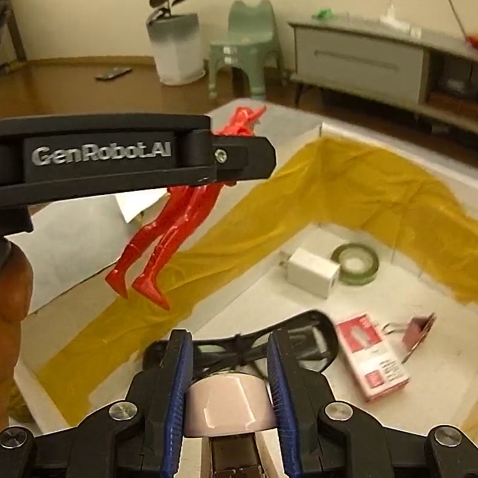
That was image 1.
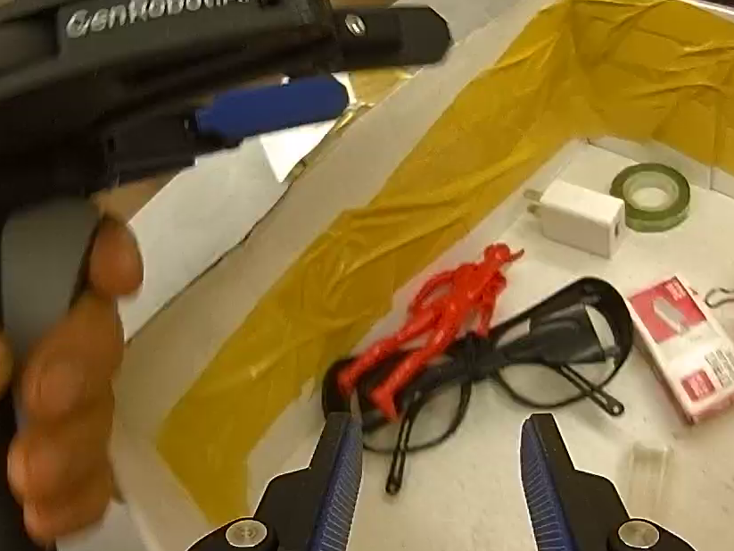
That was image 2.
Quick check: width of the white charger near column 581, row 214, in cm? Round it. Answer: 3 cm
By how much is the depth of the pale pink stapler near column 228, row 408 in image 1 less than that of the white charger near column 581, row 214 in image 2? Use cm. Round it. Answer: 18 cm
